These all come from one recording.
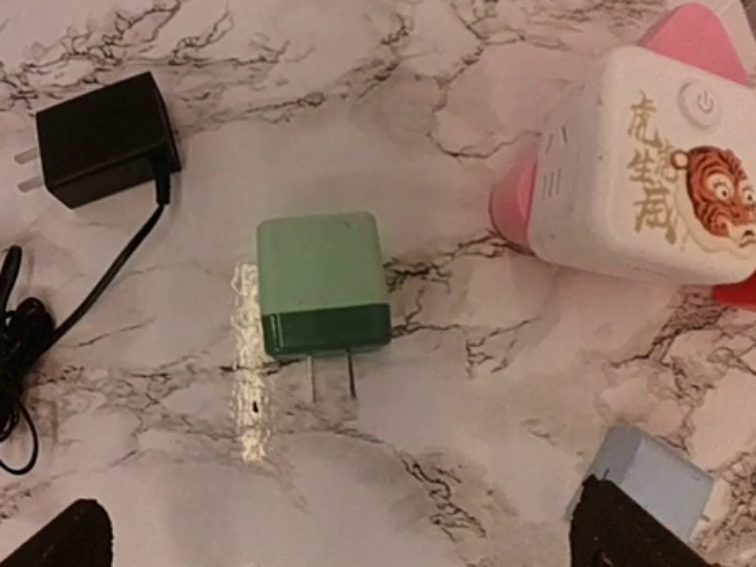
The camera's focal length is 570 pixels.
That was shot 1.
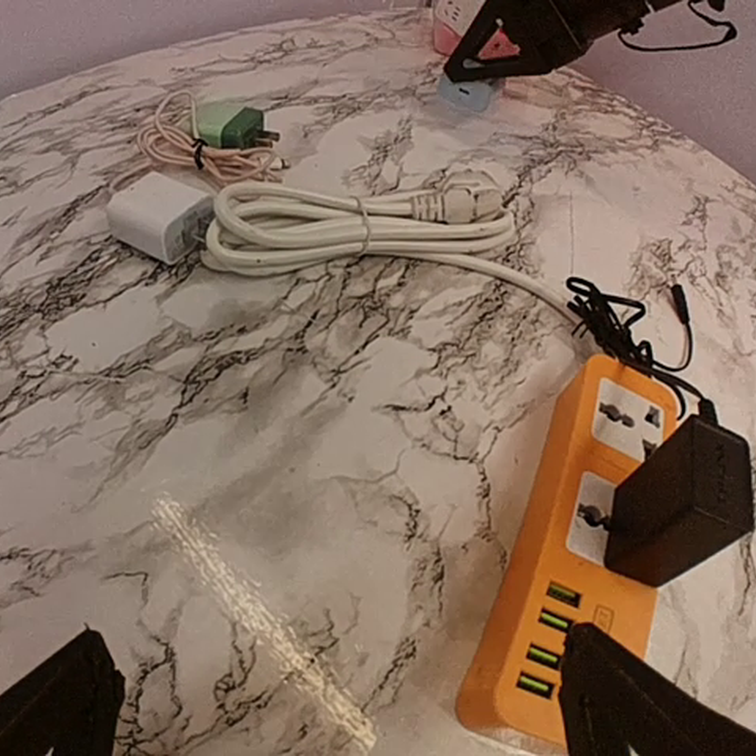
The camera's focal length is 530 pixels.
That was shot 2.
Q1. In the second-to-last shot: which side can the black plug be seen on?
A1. left

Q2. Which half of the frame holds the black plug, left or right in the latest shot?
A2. right

